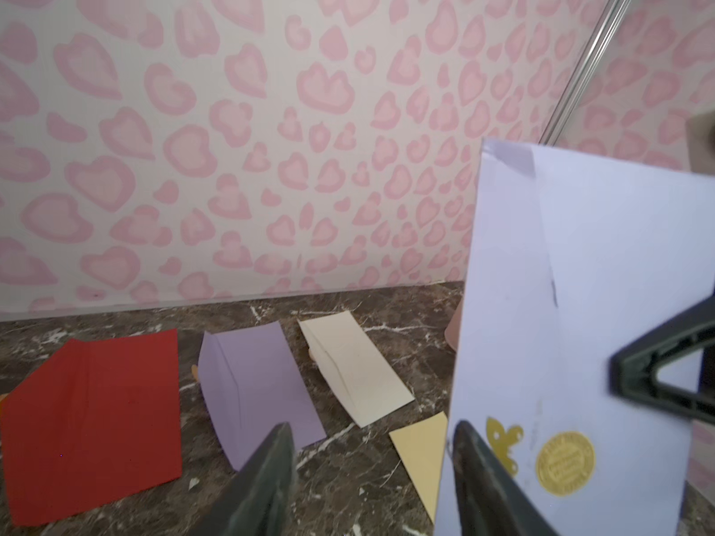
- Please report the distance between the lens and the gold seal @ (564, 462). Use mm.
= 112
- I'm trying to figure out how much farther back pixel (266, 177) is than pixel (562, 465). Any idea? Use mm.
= 415
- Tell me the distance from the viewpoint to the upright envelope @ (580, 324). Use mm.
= 111
